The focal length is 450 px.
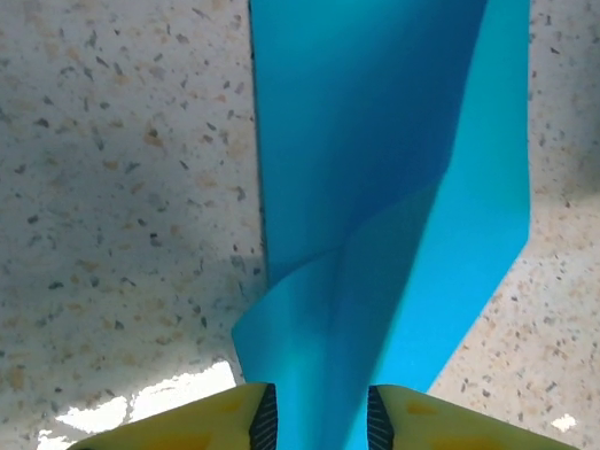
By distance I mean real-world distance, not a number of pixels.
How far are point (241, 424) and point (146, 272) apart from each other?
0.055 m

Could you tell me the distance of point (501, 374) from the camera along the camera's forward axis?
161 millimetres

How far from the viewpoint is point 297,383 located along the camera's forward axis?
0.425 feet

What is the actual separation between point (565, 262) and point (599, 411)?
75 mm

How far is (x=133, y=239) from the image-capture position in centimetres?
11.1

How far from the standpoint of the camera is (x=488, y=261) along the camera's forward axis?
15.1 centimetres

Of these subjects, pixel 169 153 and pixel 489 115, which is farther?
pixel 489 115

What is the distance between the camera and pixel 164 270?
4.51 inches

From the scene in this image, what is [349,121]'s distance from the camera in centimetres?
12.7

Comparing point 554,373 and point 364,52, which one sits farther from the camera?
point 554,373

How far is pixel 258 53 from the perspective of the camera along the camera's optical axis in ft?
0.382

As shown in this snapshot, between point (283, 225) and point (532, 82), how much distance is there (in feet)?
0.330

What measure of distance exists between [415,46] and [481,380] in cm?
11.7

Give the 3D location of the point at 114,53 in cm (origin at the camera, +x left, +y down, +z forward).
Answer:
(4.3, -3.9, 10.5)

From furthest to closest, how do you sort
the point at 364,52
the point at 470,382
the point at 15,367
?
the point at 470,382, the point at 364,52, the point at 15,367

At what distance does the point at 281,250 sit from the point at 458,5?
0.302 feet

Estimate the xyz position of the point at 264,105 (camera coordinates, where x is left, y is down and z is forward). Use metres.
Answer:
(0.009, -0.031, 0.118)

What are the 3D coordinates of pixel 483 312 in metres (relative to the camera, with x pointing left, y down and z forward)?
(-0.065, 0.031, 0.154)

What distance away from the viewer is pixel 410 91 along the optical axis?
0.134 metres

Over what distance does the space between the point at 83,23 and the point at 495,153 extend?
124mm

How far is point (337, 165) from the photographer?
5.01 inches

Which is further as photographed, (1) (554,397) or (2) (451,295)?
(1) (554,397)

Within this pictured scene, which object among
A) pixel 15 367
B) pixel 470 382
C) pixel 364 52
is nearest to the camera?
pixel 15 367
